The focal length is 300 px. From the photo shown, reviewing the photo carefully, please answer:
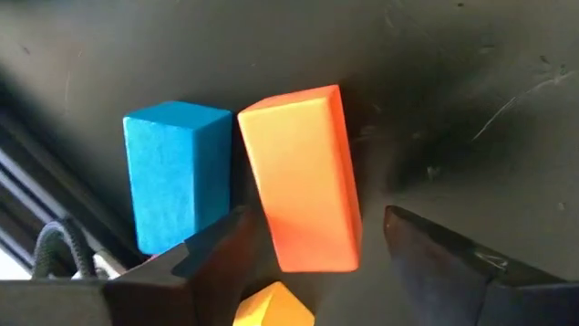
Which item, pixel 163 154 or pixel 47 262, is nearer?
pixel 163 154

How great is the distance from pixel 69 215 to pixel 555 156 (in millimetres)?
205

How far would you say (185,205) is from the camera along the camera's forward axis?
0.337ft

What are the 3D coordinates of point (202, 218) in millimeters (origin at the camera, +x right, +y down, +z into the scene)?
(-32, 20, 108)

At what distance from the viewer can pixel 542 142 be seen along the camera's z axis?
0.312ft

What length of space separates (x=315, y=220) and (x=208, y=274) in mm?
36

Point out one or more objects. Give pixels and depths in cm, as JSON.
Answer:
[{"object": "orange block", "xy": [304, 176], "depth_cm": 8.5}, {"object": "yellow block", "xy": [271, 308], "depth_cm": 13.4}, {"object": "blue block", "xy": [176, 172], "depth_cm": 9.9}]

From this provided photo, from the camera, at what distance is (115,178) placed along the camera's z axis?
5.66 inches

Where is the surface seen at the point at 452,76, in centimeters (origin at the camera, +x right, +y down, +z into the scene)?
(5.2, -2.8, 9.4)

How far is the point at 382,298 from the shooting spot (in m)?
0.132

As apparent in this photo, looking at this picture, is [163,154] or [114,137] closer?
[163,154]

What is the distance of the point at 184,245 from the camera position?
7.3 cm

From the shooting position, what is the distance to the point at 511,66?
89mm

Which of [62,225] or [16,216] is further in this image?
[16,216]

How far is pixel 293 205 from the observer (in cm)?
8.9

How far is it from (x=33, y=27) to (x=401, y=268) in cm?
16.8

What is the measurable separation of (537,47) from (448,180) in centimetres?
4.8

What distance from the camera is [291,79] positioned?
0.348 feet
